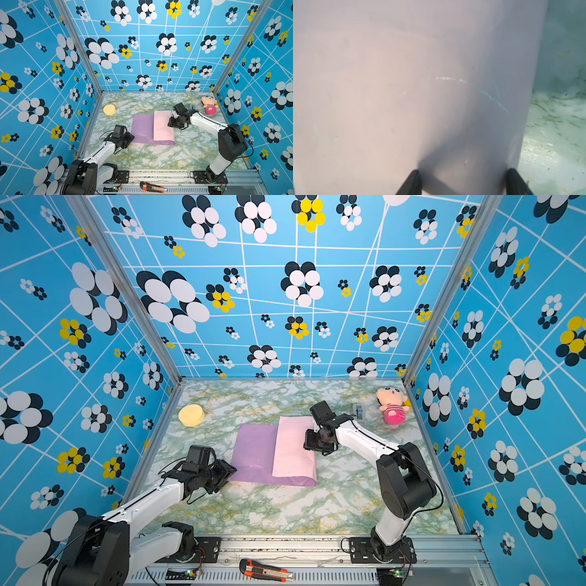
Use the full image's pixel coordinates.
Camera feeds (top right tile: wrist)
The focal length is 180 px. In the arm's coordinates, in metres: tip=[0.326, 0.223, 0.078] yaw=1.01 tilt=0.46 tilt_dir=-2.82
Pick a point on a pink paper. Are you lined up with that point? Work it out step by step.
Pink paper: at (413, 58)
Spot straight below the gripper: (460, 178)
Error right in the picture ≈ -0.015 m
Error up in the picture ≈ 0.059 m
Picture right, in the arm's axes = (cos(yaw), sin(yaw)) = (cos(1.01), sin(1.01)) = (0.532, 0.847)
Picture up, in the arm's axes = (-sin(yaw), cos(yaw)) = (-0.847, 0.532)
Move = error right * picture right + error up * picture up = -0.015 * (0.532, 0.847) + 0.059 * (-0.847, 0.532) = (-0.058, 0.019) m
Target = tip + move = (0.326, 0.223) + (-0.058, 0.019) = (0.268, 0.242) m
Distance to move = sqrt((-0.058)^2 + 0.019^2) = 0.061 m
Lined up (within 0.02 m)? 0.061 >= 0.02, so no
